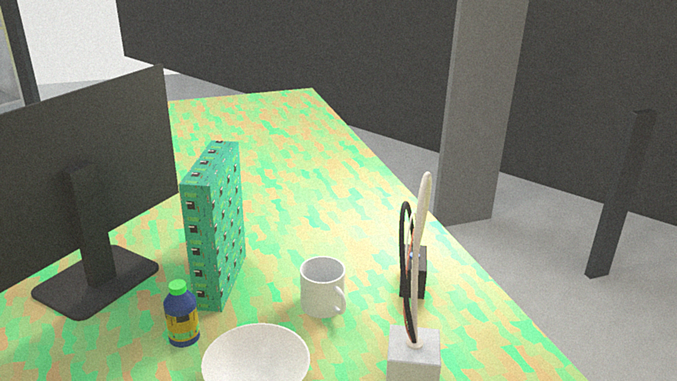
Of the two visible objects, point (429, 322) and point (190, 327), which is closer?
point (190, 327)

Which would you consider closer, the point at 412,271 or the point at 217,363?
the point at 412,271

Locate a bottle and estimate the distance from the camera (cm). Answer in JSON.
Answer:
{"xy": [181, 315], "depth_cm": 104.0}

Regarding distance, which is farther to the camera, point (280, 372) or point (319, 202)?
point (319, 202)

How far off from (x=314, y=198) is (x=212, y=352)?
0.650m

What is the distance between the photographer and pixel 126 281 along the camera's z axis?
4.029ft

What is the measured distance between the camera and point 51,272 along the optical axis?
1266mm

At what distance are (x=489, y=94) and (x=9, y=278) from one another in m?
2.314

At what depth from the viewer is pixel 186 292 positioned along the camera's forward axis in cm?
104.6

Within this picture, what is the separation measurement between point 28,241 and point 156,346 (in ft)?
1.004

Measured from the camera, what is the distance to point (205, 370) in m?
0.969

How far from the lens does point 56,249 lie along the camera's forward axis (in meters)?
1.124

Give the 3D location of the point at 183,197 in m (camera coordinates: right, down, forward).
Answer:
(-0.280, 0.013, 1.042)

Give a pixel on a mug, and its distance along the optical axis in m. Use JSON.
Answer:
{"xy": [321, 293], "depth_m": 1.125}

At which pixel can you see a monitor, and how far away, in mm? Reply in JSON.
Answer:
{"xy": [84, 187], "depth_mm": 1110}

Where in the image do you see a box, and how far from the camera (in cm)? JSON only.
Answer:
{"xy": [214, 223], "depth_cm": 106.6}

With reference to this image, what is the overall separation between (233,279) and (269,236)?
20.1cm

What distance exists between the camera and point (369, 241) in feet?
4.597

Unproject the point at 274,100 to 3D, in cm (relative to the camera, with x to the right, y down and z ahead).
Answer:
(-25.0, -35.4, 226.2)

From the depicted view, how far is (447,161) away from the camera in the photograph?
9.635ft

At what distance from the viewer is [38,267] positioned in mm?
1099
